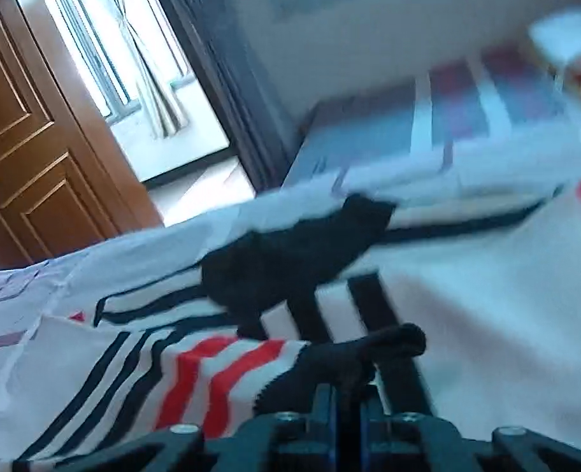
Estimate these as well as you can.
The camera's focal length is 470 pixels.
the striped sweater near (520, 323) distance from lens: 20.8 centimeters
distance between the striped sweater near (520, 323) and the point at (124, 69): 388.1 centimeters
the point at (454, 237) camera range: 28.9 centimeters
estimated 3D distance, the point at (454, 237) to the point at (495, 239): 2.8 centimeters
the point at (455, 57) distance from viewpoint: 163.0 centimeters
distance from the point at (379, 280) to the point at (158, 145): 372.5 centimeters
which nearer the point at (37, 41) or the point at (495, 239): the point at (495, 239)
